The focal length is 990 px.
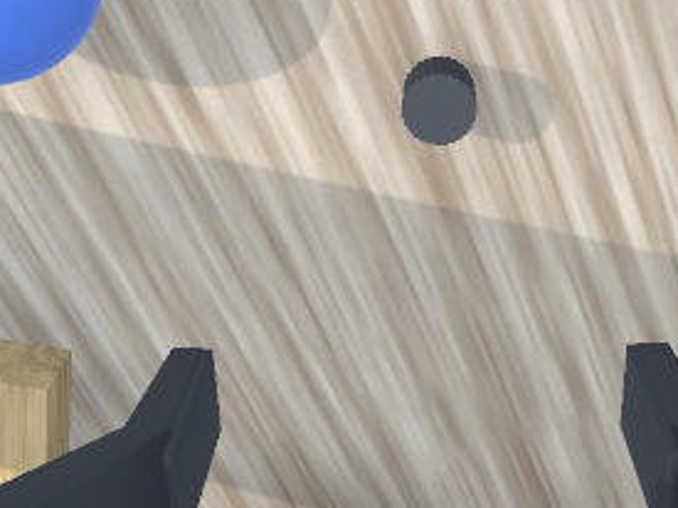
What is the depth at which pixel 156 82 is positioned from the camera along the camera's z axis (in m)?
0.273

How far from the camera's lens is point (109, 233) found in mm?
296

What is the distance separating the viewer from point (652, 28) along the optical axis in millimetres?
254

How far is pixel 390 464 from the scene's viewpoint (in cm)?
32.6

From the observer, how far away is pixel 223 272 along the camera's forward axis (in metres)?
0.299

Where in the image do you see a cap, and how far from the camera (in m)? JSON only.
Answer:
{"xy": [440, 102], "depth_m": 0.251}
